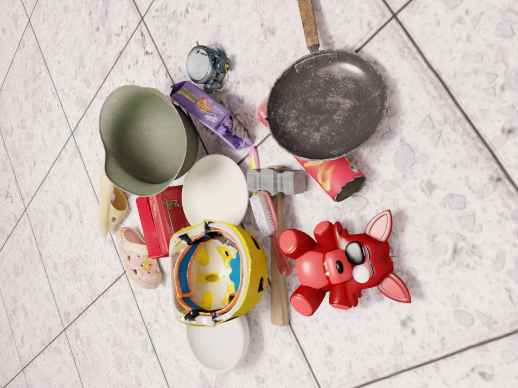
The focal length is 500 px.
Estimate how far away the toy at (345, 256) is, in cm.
84.9
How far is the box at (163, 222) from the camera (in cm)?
117.7
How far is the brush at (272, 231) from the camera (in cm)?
95.1
